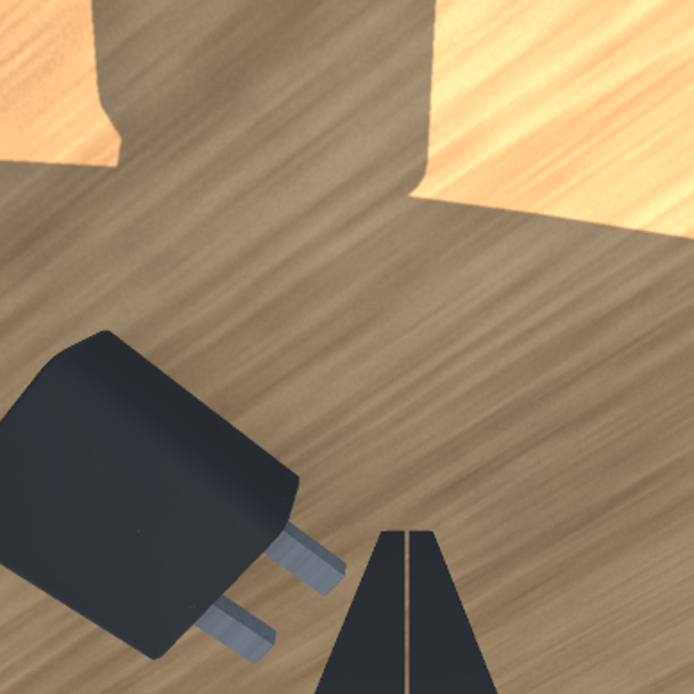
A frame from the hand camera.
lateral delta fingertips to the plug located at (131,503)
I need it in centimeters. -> left 4.6 centimeters
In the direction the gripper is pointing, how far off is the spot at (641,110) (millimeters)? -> 25 millimeters
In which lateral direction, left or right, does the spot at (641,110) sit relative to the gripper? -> right
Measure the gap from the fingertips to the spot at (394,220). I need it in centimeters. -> 5.9 centimeters
